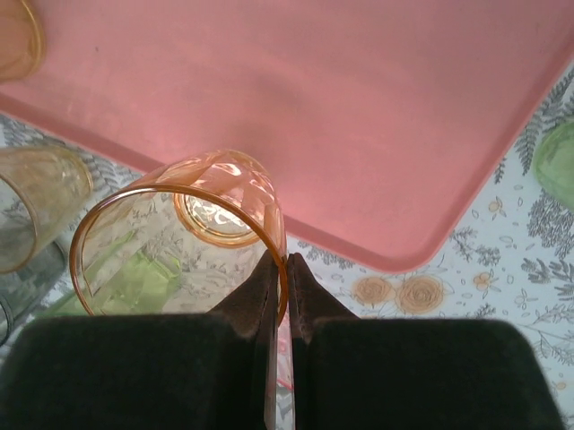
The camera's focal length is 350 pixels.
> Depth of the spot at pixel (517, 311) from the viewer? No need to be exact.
I'd say 30 centimetres.
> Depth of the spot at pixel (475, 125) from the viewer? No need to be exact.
I'd say 24 centimetres.
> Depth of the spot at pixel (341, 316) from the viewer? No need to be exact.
I'd say 8 centimetres.
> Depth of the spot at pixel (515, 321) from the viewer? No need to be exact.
I'd say 31 centimetres.
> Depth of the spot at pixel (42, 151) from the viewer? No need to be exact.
I'd say 23 centimetres.
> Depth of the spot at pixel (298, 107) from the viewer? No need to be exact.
I'd say 24 centimetres.
